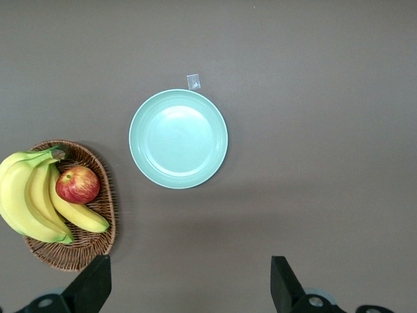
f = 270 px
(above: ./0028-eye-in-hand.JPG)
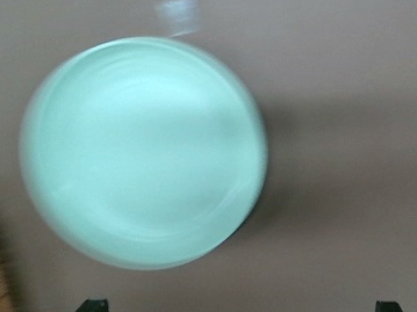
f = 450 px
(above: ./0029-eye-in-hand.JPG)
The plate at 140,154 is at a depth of 41.0 cm.
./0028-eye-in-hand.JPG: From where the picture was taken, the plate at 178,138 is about 55.7 cm away.
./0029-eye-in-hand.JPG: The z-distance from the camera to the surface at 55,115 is 40.2 cm.
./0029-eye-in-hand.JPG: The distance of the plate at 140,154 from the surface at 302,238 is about 16.7 cm.
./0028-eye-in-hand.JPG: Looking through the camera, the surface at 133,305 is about 60.8 cm away.
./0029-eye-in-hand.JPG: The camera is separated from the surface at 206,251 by 40.5 cm.
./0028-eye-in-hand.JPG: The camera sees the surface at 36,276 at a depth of 61.5 cm.
